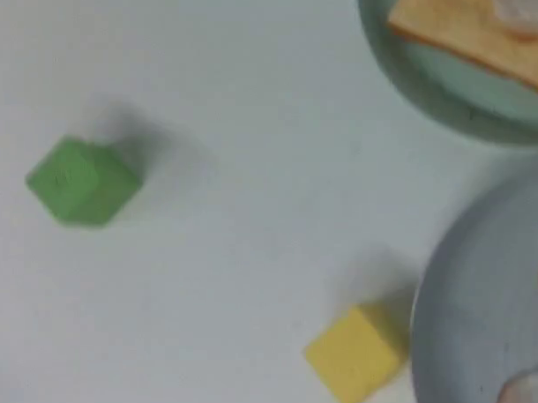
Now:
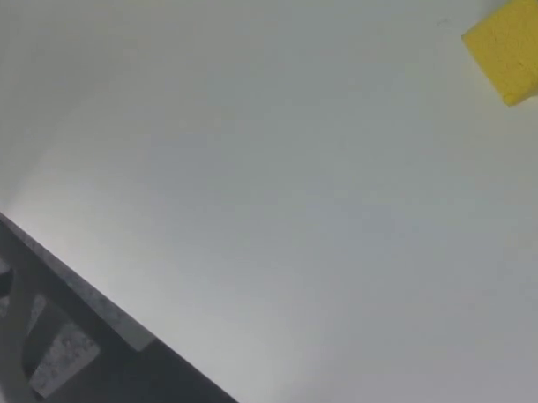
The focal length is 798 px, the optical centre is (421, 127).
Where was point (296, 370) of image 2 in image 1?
out of view
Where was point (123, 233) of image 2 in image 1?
out of view
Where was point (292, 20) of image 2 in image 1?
[163, 333]
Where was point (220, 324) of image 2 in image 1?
out of view
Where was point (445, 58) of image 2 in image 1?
[301, 360]
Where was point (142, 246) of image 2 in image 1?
out of view
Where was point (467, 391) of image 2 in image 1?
out of view
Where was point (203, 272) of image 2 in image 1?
out of view
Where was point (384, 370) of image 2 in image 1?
out of view
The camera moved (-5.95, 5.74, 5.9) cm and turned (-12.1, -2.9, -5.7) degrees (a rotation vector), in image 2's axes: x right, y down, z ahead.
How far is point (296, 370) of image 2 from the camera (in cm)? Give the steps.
Match in image 1: out of view, so can't triangulate
Depth ≈ 39.5 cm
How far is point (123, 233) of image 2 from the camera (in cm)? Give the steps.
Match in image 1: out of view, so can't triangulate
Depth ≈ 42.5 cm
